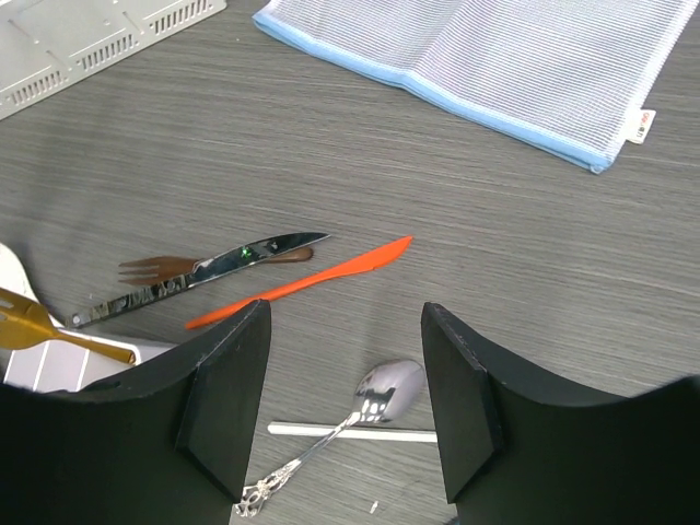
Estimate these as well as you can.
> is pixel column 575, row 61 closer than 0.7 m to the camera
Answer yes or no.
yes
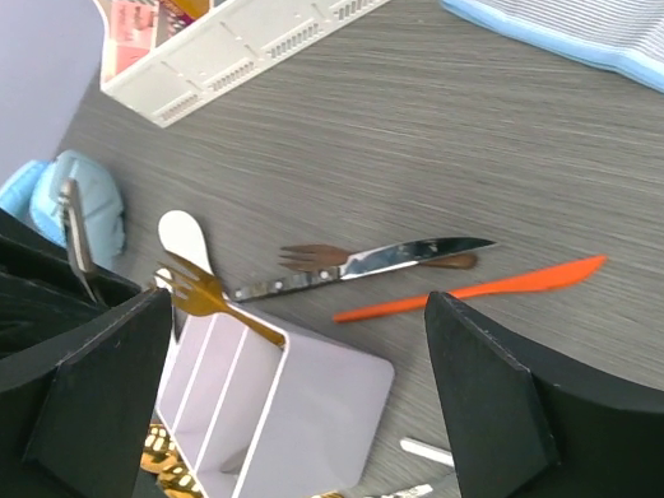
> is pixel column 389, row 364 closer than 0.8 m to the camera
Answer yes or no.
yes
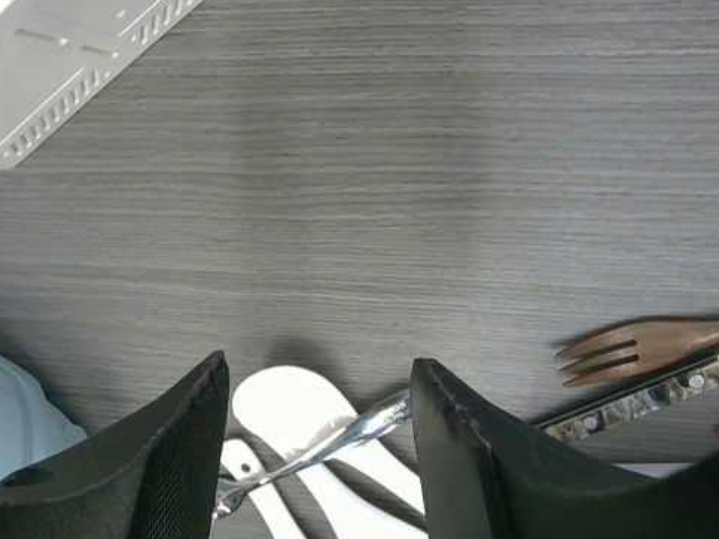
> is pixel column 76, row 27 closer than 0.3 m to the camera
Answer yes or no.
yes
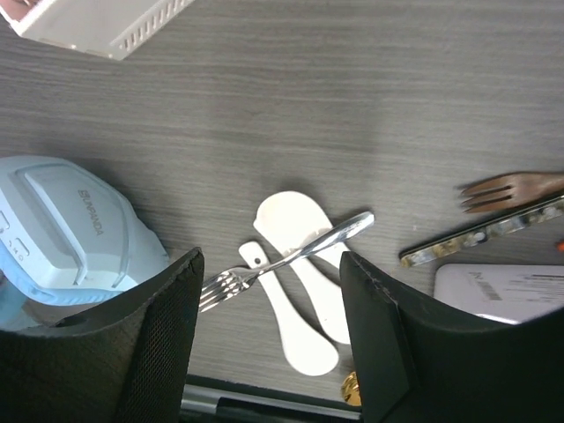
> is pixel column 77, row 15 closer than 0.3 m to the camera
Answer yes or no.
yes
